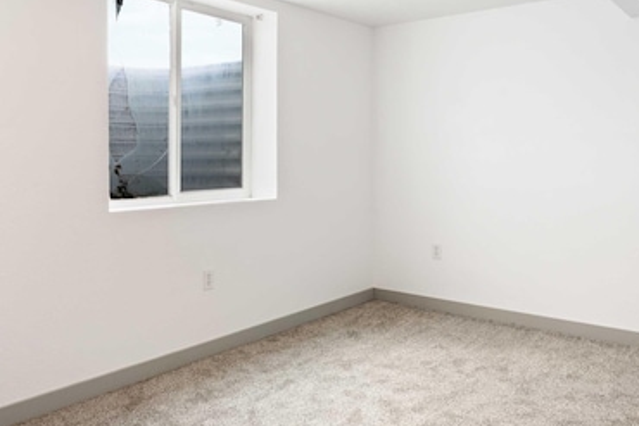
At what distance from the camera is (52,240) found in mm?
2987

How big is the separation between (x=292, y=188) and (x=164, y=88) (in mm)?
1225

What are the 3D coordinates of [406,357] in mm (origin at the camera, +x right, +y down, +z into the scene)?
(538, 886, 3836)

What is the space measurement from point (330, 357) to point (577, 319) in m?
1.82

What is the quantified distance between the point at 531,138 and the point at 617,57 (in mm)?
800

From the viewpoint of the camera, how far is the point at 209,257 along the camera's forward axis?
3.84m

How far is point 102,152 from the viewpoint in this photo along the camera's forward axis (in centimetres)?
318

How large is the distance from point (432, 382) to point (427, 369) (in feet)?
0.63

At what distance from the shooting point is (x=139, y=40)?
3604mm

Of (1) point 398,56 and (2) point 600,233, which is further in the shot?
(1) point 398,56

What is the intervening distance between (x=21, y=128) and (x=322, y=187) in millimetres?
2398

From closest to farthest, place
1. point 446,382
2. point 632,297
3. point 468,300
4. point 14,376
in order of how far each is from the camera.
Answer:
point 14,376, point 446,382, point 632,297, point 468,300

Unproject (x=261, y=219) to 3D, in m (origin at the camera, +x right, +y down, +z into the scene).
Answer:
(-0.40, 0.04, 4.22)

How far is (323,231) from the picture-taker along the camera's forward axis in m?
4.77

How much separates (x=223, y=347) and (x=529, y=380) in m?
1.84

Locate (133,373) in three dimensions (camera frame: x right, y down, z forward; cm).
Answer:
(-102, 87, 340)

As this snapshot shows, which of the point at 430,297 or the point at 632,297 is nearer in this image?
the point at 632,297

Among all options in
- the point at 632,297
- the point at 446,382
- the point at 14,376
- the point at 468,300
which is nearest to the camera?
the point at 14,376

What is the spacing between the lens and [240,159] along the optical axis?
441 centimetres

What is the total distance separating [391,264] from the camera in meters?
5.25

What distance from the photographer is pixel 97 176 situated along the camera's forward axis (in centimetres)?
316

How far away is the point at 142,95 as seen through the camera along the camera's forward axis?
11.9 feet

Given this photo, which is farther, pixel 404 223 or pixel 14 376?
pixel 404 223
